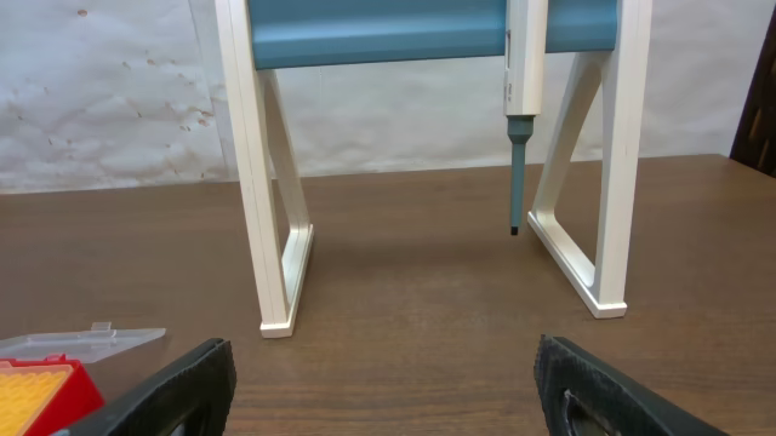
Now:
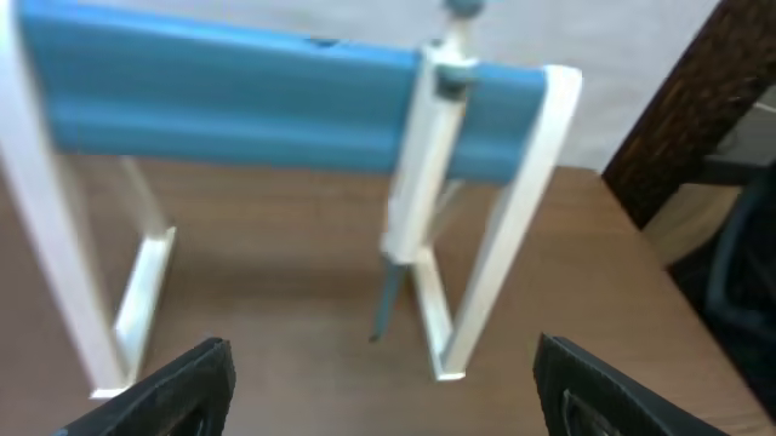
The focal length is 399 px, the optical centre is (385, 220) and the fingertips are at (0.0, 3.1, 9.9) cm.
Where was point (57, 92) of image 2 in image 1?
[257, 19]
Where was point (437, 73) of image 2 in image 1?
out of view
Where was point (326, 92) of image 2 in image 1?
out of view
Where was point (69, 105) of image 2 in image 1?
[265, 28]
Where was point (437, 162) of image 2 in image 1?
[540, 12]
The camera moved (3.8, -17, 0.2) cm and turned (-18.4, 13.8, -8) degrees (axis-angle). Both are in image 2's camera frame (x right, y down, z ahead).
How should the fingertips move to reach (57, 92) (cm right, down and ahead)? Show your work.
Match in image 1: (257, 19)
Lens distortion: small
With the camera's turn undone = (257, 19) rotated by (18.4, -13.8, 8) degrees = (135, -262)
Disparity in y = -262 - 92 = -354 px
Pixels from centre = -262 - 220 = -482 px
Depth = (focal length · move down - pixels from centre · move ahead) / disparity = (399 · (-17) - (-482) · 0.2) / (-354) = (-6783 - (-96.4)) / (-354) = -6686.6 / (-354) = 18.9 cm
Right of the camera ≈ -15.7 cm
Down from the camera ≈ -6.2 cm
Offset = (right, down, depth) - fingertips = (-15.7, -6.2, 18.9) - (0.0, 3.1, 9.9) = (-15.7, -9.3, 9.0) cm
Is that point where the fingertips would close? no
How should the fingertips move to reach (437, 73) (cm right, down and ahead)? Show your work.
Match in image 1: out of view, so can't triangulate
Depth ≈ 20.2 cm
Right of the camera = (x - centre x) · depth / focal length = (437 - 385) · 20.2 / 399 = 2.6 cm
Down from the camera = (y - centre y) · depth / focal length = (73 - 220) · 20.2 / 399 = -7.4 cm
Offset = (right, down, depth) - fingertips = (2.6, -7.4, 20.2) - (0.0, 3.1, 9.9) = (2.6, -10.5, 10.3) cm
Is that point where the fingertips would close? no
